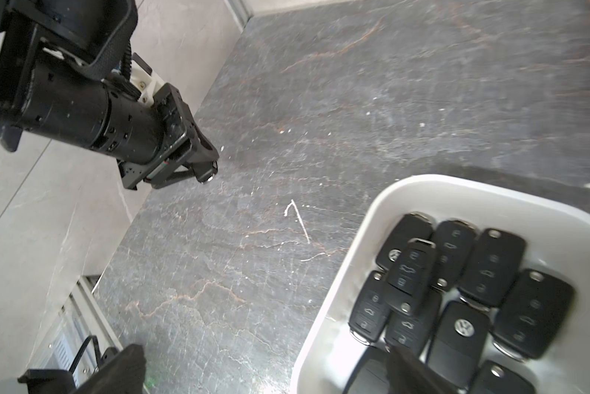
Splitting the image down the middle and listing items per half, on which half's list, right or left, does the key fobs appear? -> Right
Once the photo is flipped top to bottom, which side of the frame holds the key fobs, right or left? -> Right
